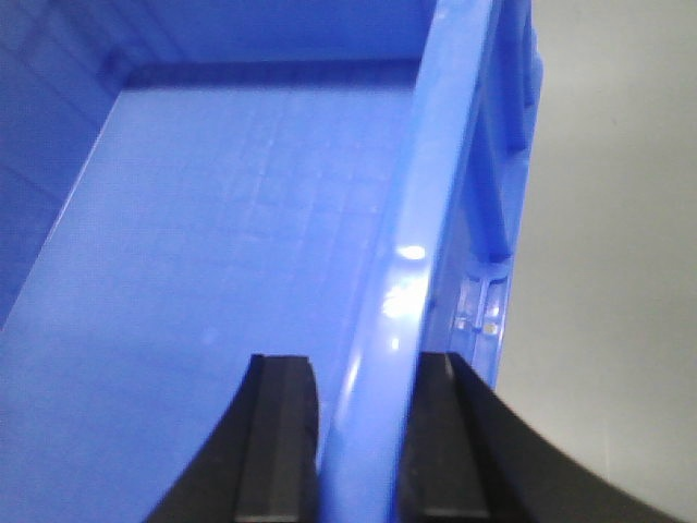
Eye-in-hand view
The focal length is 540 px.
Give me the range from the camera to pixel column 263, row 452. 3.3 inches
Tell me the distance from the camera to pixel column 288, row 186. 13.3 inches
Which is closer to where the photo was taken from, pixel column 124, row 485 or pixel column 298, row 51? pixel column 124, row 485
20 inches — is pixel column 258, row 251 closer than that to the camera? yes
More than 8 inches between the camera and pixel column 274, row 247? yes
how far away is pixel column 462, row 283 from the camera in this shot 11.9 inches
